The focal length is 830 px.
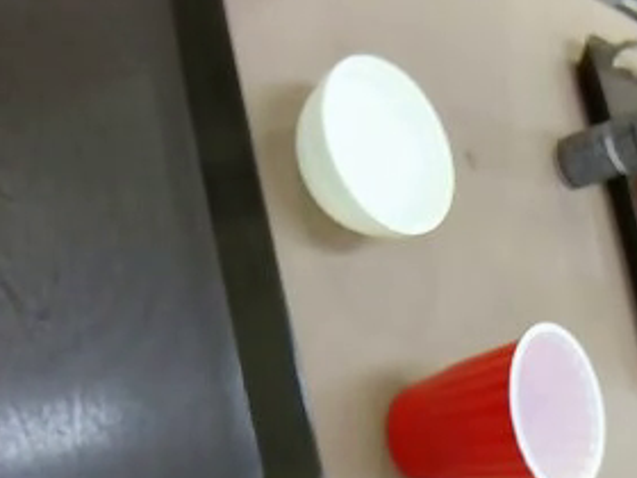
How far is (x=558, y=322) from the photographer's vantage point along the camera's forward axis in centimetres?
68.4

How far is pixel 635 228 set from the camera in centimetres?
79.8

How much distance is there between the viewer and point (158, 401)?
39.7cm

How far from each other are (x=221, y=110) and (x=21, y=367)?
18.2cm

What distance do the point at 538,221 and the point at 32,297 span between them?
18.43 inches

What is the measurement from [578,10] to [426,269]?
19.68 inches

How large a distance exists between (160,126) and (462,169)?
0.280m

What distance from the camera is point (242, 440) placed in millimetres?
425

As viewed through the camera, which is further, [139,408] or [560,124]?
[560,124]

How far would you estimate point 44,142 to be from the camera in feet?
1.285

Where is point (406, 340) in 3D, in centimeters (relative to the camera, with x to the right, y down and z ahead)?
(5.9, 6.8, 55.1)

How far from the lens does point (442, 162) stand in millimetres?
529

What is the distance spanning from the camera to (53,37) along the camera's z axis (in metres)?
0.412

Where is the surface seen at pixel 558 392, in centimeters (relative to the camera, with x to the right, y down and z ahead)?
(15.0, 9.4, 49.4)

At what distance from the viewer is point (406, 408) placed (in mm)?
501

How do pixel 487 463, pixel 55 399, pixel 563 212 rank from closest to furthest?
pixel 55 399 → pixel 487 463 → pixel 563 212

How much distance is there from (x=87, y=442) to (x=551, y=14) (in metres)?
0.693

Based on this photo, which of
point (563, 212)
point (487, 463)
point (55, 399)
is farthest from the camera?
point (563, 212)

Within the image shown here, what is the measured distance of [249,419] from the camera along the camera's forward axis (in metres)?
0.432

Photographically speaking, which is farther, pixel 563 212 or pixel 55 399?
pixel 563 212

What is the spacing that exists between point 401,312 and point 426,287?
3.4 centimetres

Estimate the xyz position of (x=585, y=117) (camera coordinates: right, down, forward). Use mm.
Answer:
(276, -133, 830)
